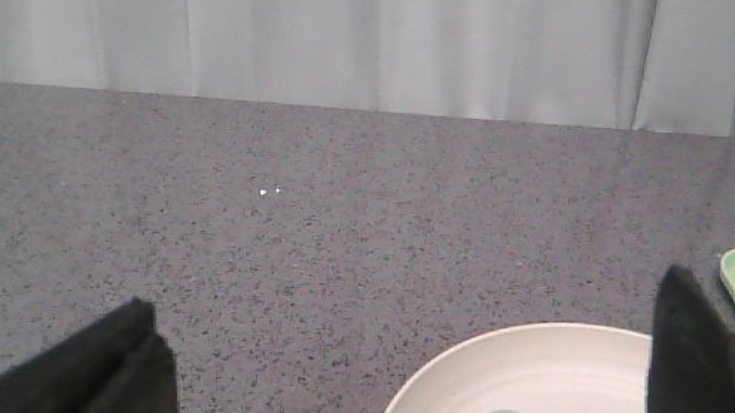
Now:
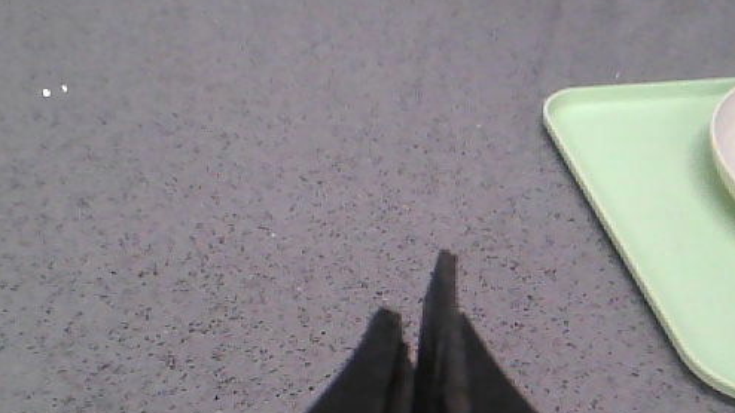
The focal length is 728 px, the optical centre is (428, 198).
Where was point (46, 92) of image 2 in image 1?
[263, 192]
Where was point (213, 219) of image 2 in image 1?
[399, 322]
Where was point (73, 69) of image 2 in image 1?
[286, 175]
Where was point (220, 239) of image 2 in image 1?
[405, 342]
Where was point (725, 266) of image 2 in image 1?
out of view
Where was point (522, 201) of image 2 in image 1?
hidden
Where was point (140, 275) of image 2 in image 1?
[333, 364]
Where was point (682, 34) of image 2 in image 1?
out of view
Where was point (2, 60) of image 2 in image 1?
[227, 160]
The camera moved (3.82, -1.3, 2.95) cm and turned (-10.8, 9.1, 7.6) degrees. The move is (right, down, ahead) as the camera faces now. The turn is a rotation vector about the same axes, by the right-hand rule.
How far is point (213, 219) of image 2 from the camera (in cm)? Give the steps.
In image 1: (399, 322)
Lens distortion: small
Corrected for the turn = (399, 322) rotated by (10.8, -9.1, -7.6) degrees = (291, 195)
Parallax in x = 291 − 213 = 78 px
Pixels from centre = 291 − 428 = -137 px
Depth = (focal length × move right − pixels from centre × move ahead) / parallax = (728 × 3.82 − (-137) × 2.95) / 78 = (2780.96 − (-404.15)) / 78 = 3185.11 / 78 = 40.8 cm
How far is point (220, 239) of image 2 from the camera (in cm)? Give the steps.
In image 1: (405, 342)
Lens distortion: small
Corrected for the turn = (405, 342) rotated by (10.8, -9.1, -7.6) degrees = (300, 214)
Parallax in x = 300 − 220 = 80 px
Pixels from centre = 300 − 428 = -128 px
Depth = (focal length × move right − pixels from centre × move ahead) / parallax = (728 × 3.82 − (-128) × 2.95) / 80 = (2780.96 − (-377.6)) / 80 = 3158.56 / 80 = 39.5 cm
